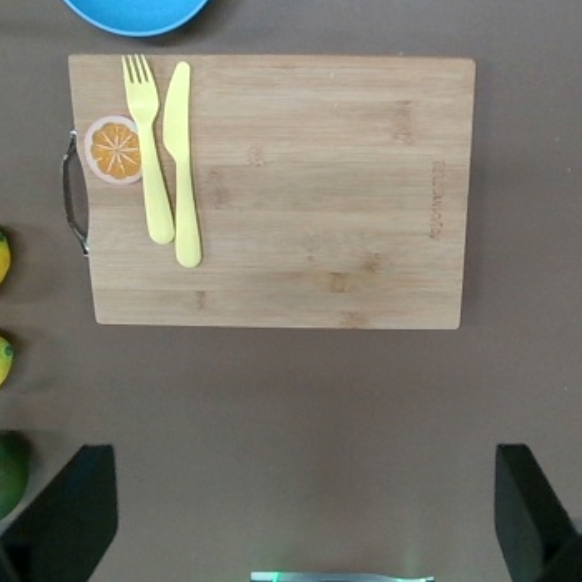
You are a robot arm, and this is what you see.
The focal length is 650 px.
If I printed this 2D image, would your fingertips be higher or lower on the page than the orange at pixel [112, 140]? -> lower
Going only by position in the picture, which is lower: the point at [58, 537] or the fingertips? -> the point at [58, 537]
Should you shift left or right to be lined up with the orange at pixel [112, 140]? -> left
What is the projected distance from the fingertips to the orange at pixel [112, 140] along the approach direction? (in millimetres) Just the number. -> 374
